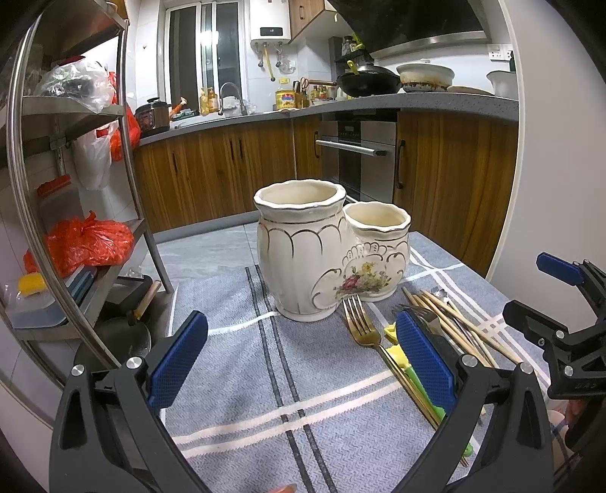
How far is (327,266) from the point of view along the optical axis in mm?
201

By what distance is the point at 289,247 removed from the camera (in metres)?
0.192

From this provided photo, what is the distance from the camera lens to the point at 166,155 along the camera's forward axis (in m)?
1.264

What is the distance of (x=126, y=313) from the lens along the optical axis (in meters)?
0.598

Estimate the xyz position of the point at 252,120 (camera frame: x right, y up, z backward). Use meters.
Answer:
(-0.313, 0.847, -1.345)

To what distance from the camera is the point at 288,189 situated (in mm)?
240

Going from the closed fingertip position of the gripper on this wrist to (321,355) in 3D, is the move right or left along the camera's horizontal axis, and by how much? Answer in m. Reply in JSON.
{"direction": "right", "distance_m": 0.021}

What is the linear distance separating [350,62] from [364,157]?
47.9 centimetres

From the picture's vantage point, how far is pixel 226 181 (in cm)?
149.8

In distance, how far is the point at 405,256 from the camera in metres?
0.232

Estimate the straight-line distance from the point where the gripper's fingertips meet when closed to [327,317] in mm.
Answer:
128

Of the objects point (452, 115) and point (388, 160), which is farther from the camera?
point (388, 160)

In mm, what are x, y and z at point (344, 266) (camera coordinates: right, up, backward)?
(41, -16, -213)

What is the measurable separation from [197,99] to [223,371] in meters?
2.250

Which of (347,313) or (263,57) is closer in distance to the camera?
(347,313)

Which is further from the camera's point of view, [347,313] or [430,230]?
[430,230]

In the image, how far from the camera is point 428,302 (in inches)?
9.63

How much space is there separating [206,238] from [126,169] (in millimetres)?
968

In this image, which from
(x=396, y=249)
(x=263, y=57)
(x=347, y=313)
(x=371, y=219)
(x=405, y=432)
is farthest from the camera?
(x=263, y=57)

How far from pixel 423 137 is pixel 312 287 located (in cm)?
53.9

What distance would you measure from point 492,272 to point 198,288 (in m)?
0.477

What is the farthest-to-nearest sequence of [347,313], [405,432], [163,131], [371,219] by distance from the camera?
1. [163,131]
2. [371,219]
3. [347,313]
4. [405,432]

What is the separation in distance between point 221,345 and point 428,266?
0.298 metres

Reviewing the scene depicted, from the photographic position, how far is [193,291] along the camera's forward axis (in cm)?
29.4

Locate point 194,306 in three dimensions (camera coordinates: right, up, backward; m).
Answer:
(-0.133, -0.073, -0.266)

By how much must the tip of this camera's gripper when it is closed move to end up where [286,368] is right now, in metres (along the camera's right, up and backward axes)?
(-0.013, -0.075, -0.064)

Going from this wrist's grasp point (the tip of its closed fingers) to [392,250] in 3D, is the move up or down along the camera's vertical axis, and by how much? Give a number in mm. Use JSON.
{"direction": "up", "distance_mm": 33}
